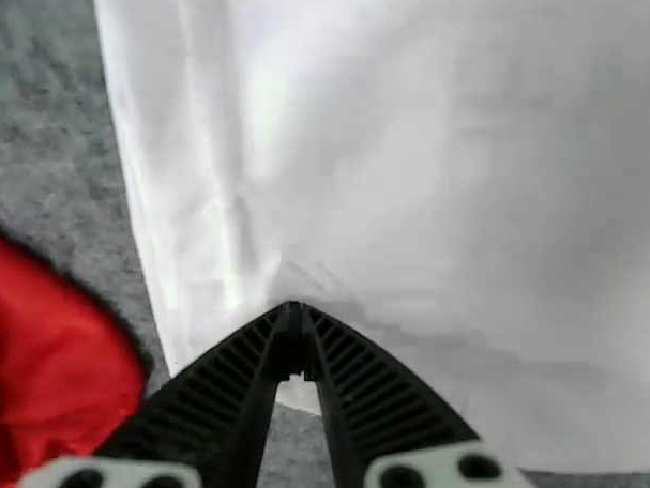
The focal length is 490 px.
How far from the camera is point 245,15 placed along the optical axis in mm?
97

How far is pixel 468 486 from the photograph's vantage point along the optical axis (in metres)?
0.072

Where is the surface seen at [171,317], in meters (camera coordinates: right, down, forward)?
(-0.045, 0.022, 0.144)

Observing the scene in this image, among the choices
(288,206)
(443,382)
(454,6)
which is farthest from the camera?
(443,382)

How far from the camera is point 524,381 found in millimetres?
155

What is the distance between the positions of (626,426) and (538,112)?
0.121 m

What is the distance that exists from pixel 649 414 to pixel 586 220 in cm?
8.5

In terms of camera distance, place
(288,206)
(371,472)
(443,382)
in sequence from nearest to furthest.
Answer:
(371,472) → (288,206) → (443,382)

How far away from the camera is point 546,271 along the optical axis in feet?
0.429

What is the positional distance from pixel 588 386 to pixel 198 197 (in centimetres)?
13.2

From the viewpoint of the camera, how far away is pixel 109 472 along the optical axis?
0.236 ft

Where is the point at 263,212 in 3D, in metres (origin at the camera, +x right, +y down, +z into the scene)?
(-0.016, -0.008, 0.124)

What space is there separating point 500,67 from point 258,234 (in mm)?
69

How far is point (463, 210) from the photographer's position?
4.76 inches

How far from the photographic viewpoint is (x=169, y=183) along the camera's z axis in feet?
0.392

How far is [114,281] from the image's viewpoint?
0.134m

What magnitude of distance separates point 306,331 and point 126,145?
0.198ft

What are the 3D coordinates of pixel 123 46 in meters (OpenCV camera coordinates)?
(-0.041, -0.040, 0.099)

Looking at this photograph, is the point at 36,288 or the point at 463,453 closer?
the point at 463,453

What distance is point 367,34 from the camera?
3.85 inches

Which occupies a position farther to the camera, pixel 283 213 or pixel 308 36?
pixel 283 213

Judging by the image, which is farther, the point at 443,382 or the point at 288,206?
the point at 443,382
